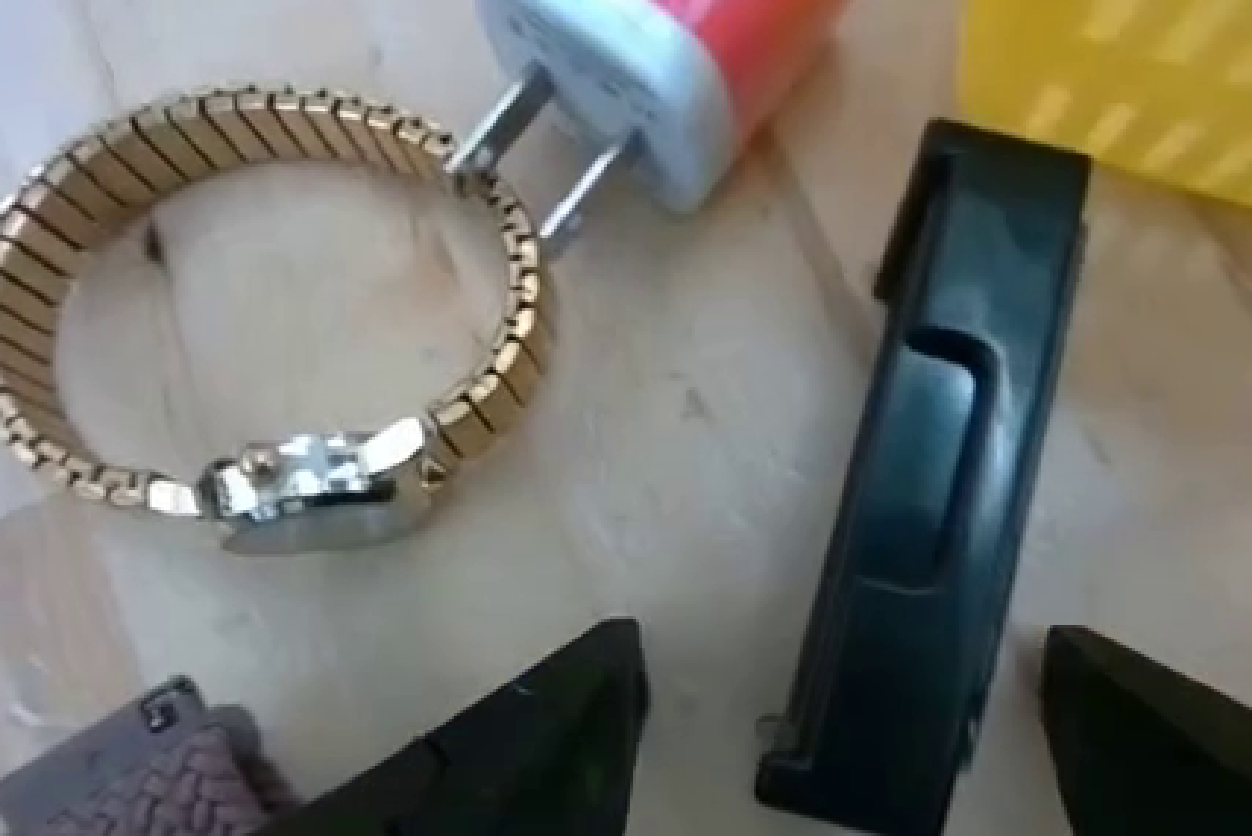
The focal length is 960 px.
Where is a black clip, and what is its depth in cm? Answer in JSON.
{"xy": [922, 482], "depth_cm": 7.9}
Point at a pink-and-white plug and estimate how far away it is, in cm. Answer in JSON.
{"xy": [664, 54], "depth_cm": 9.0}
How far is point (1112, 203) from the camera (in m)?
0.12
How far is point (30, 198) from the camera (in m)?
0.11
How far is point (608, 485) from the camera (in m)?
0.11
